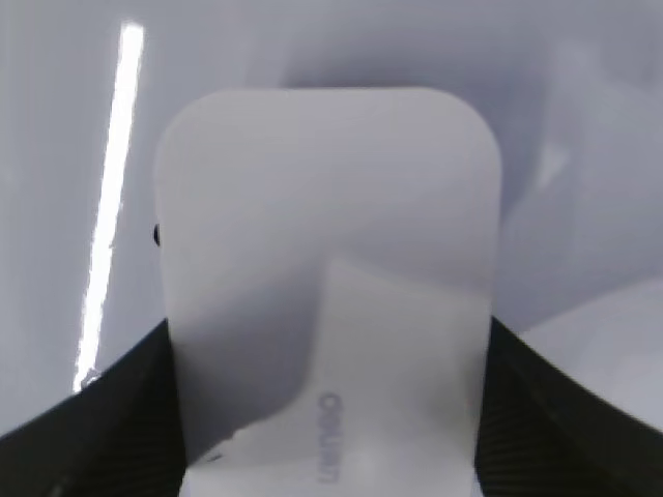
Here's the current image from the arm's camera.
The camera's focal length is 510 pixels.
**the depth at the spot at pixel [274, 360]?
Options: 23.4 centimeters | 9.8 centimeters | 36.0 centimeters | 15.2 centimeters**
9.8 centimeters

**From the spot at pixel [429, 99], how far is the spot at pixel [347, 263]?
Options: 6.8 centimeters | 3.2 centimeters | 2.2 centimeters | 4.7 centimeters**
3.2 centimeters

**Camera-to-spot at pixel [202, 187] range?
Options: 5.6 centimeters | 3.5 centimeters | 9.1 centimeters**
9.1 centimeters

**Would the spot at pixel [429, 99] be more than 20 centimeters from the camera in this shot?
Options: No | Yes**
No

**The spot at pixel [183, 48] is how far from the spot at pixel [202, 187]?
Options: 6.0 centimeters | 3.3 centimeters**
6.0 centimeters

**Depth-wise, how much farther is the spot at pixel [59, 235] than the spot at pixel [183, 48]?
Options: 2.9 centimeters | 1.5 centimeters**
2.9 centimeters

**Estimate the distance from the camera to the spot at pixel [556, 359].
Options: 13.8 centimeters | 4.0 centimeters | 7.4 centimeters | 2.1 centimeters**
13.8 centimeters

